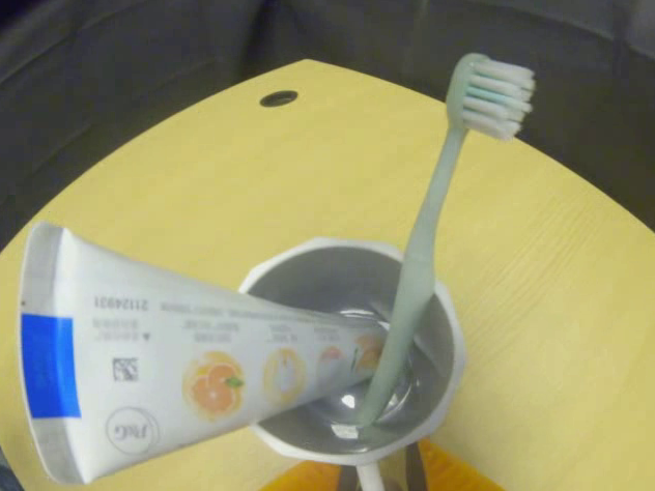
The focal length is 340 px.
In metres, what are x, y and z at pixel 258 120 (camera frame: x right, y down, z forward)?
(-0.100, -0.197, 0.426)

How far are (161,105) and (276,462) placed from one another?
78.6cm

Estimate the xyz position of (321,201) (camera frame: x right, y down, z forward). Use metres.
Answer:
(-0.006, -0.047, 0.312)

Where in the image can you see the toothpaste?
(172, 358)

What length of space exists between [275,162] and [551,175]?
12.08 inches

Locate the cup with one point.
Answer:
(297, 282)

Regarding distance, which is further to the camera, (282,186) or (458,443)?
(282,186)

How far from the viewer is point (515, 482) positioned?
144mm

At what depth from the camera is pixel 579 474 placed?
0.130 metres

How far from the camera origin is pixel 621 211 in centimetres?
26.4

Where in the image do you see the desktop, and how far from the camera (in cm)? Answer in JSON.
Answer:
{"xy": [597, 306], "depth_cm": 20.9}

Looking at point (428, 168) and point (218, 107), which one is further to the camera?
point (218, 107)

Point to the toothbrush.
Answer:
(426, 223)

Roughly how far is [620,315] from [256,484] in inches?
13.28

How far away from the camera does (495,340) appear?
0.211 metres

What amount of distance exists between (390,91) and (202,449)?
520mm

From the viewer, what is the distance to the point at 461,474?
8.6 cm

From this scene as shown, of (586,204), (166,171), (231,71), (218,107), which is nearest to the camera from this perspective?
(586,204)

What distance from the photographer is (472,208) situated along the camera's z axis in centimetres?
28.4

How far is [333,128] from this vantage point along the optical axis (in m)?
0.384

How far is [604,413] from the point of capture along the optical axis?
0.154 m
